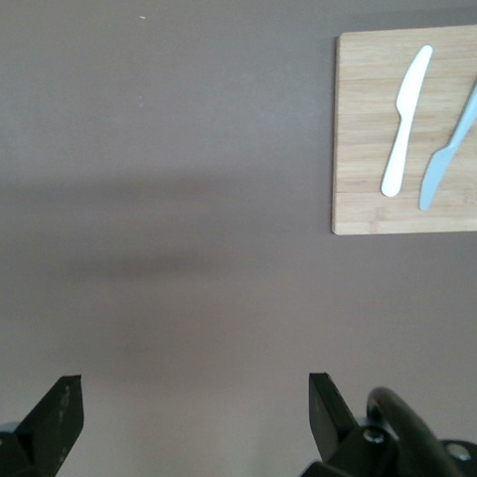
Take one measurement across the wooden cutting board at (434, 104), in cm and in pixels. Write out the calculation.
Actual size ≈ 23.9 cm
Edge pixels: (434, 28), (434, 231)
Apparent size = 231 − 28 = 203 px
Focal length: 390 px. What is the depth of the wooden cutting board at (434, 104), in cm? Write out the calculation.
Depth = focal length × actual size ÷ apparent size = 390 × 23.9 ÷ 203 = 45.9 cm
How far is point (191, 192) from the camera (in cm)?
49.7
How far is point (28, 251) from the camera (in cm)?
52.2
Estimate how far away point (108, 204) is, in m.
0.50
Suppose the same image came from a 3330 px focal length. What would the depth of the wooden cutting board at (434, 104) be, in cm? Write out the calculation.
Depth = focal length × actual size ÷ apparent size = 3330 × 23.9 ÷ 203 = 392.1 cm
